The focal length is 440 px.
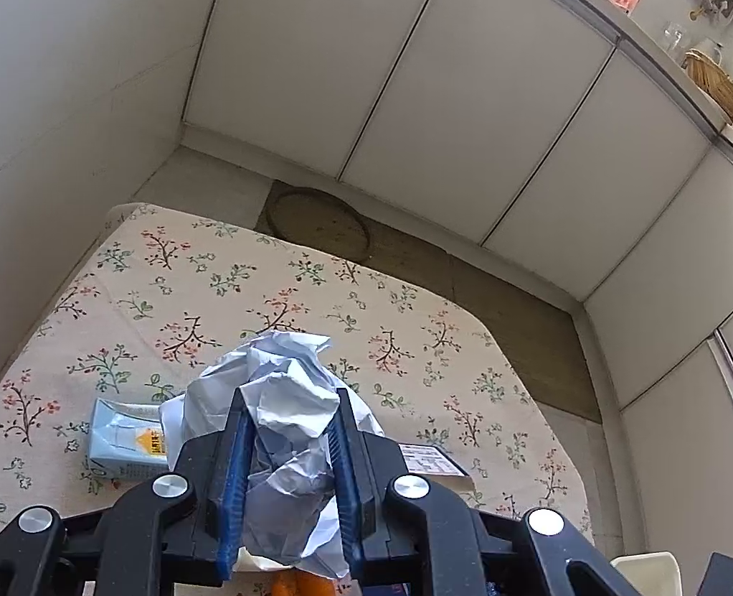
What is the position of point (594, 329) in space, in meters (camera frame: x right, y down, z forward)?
(0.660, 0.088, 1.153)

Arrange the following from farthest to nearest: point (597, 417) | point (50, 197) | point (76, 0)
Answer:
point (597, 417), point (50, 197), point (76, 0)

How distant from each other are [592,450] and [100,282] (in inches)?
42.10

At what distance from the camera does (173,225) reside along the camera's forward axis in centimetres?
43.7

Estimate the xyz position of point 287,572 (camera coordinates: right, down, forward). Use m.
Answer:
(-0.047, 0.191, 0.262)

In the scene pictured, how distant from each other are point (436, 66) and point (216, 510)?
920 millimetres

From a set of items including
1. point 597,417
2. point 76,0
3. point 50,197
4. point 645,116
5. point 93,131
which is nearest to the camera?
point 76,0

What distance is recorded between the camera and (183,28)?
0.657 metres

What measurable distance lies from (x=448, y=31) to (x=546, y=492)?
0.806m

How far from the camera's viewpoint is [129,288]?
364 mm

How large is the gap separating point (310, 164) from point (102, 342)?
76.6 cm

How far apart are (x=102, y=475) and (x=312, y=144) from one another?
0.854 metres

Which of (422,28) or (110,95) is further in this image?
(422,28)

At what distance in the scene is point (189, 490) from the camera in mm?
71

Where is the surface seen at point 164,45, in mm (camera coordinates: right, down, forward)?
(-332, -441, 617)

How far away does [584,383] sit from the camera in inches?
43.62

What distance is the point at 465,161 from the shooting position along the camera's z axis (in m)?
0.962

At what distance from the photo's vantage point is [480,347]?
535 millimetres

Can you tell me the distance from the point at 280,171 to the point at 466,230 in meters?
0.483

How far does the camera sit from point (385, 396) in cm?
41.0

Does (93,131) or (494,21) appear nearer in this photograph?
(93,131)

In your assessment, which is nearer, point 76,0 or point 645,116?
point 76,0

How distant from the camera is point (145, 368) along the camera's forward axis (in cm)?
31.8
